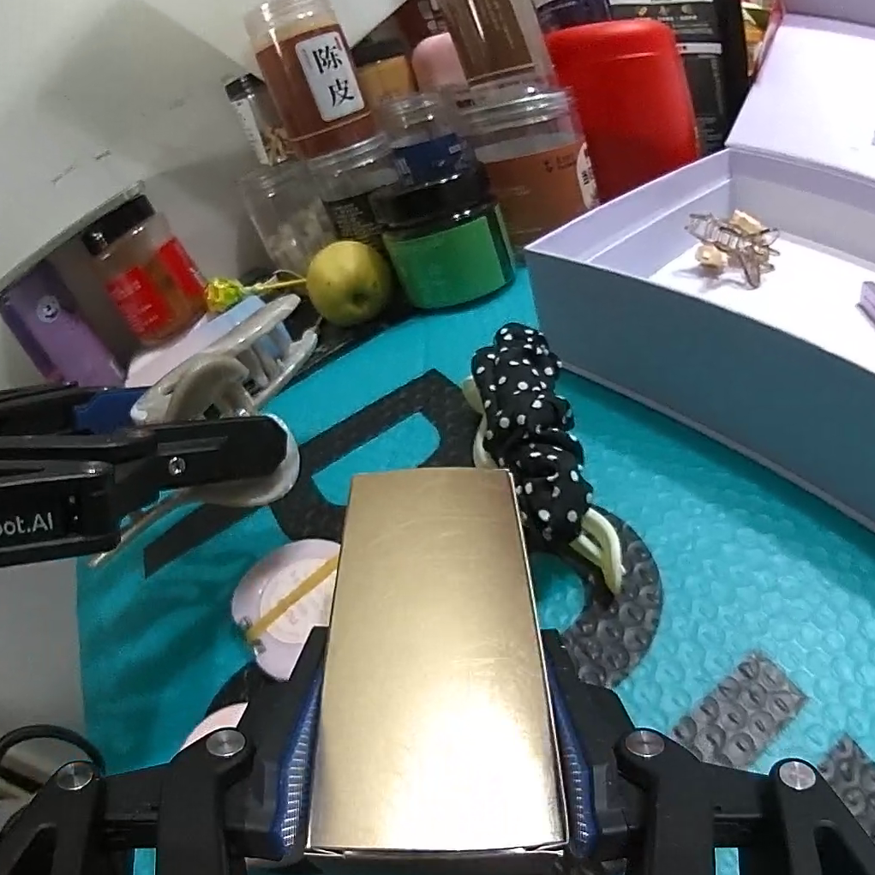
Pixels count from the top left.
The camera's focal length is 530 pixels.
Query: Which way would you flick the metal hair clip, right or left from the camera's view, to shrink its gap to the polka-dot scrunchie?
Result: left
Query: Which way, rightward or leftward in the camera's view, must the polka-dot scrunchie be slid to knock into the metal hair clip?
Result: rightward
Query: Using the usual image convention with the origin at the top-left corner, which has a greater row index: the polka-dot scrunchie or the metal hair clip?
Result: the polka-dot scrunchie
